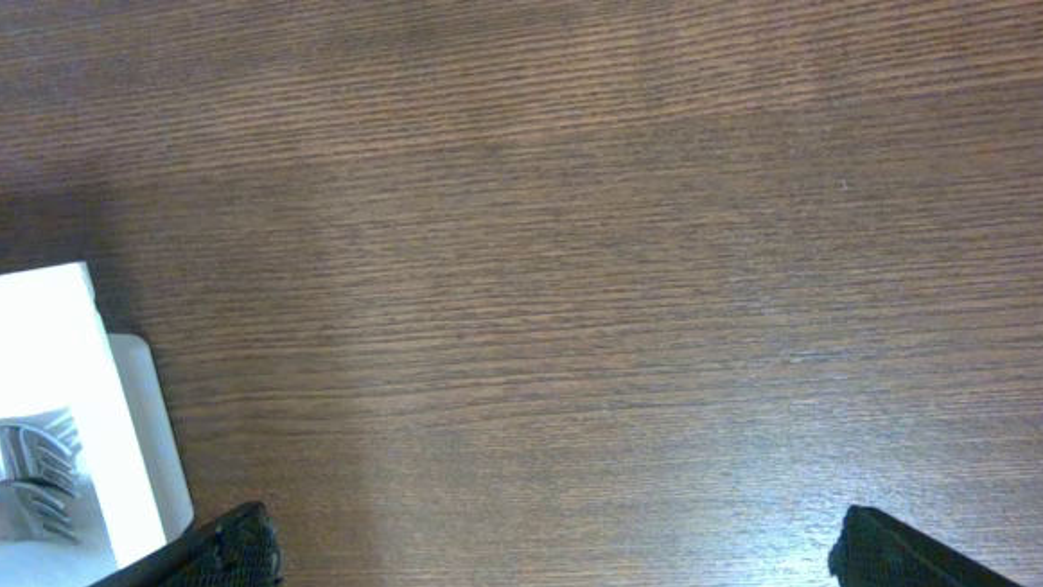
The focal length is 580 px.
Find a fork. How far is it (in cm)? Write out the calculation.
Location: (27, 455)
Edges: (28, 480), (37, 428)
Apparent span = √((37 - 28)² + (480 - 428)²) = 53 px
Real span ≈ 2.1 cm
Depth = focal length · real span / apparent span = 580 · 2.1 / 53 = 23.0 cm
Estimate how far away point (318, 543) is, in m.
0.238
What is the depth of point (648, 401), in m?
0.219
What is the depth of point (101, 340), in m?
0.178
